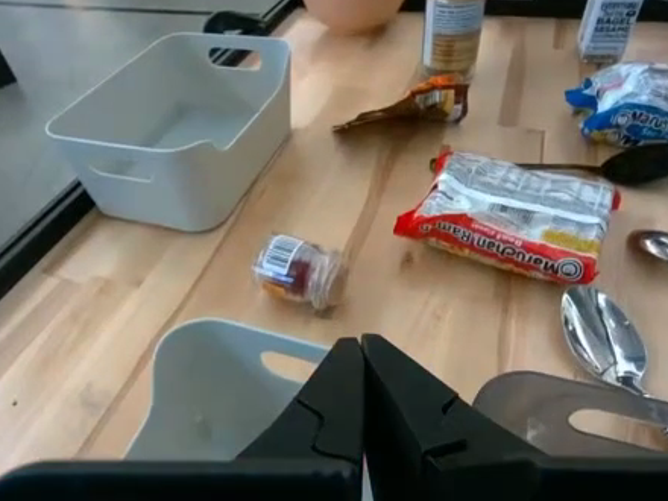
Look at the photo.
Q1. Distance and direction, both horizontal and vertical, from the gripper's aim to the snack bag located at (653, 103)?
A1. right: 25.1 centimetres, then up: 4.8 centimetres

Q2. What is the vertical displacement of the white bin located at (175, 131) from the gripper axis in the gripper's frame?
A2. up: 1.8 centimetres

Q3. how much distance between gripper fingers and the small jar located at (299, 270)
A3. 20.4 centimetres

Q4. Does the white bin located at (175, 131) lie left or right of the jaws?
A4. left

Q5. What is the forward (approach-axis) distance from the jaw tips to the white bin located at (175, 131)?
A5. 42.0 centimetres

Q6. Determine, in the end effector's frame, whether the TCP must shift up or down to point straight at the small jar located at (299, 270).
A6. down

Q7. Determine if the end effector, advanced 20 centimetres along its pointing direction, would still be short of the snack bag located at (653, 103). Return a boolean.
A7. true

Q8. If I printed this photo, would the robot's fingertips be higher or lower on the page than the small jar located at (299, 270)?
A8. lower

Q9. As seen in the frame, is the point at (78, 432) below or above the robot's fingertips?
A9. below

